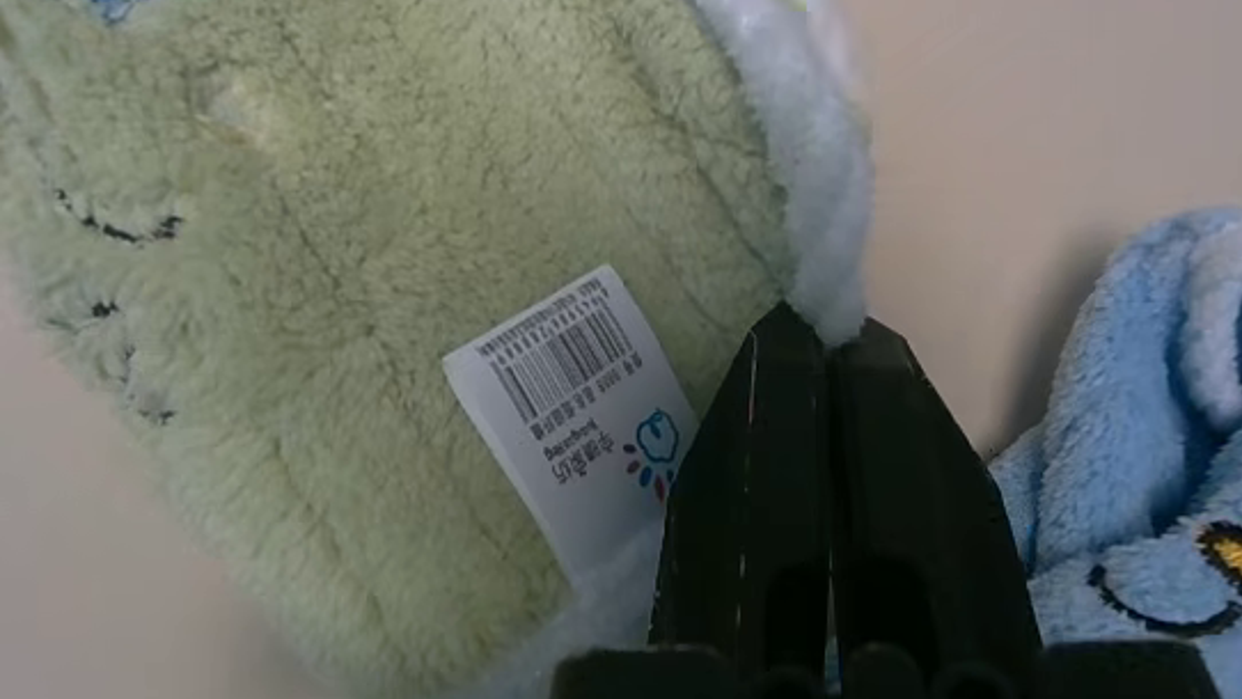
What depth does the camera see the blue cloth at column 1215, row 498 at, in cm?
The depth is 12.2cm.
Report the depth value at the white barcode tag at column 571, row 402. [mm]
About 125mm.
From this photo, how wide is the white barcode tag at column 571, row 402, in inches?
It measures about 1.0in.
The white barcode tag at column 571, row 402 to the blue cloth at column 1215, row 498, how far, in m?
Approximately 0.089m.
